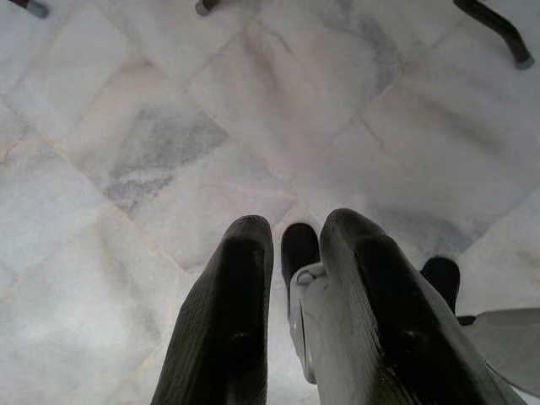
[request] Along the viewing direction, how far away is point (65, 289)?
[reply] around 26.4 in
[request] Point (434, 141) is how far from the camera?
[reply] around 25.9 in
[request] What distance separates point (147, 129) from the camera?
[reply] around 26.8 in
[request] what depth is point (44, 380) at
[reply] around 26.1 in
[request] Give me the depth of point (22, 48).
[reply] around 27.6 in
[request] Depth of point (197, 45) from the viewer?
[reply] around 27.1 in
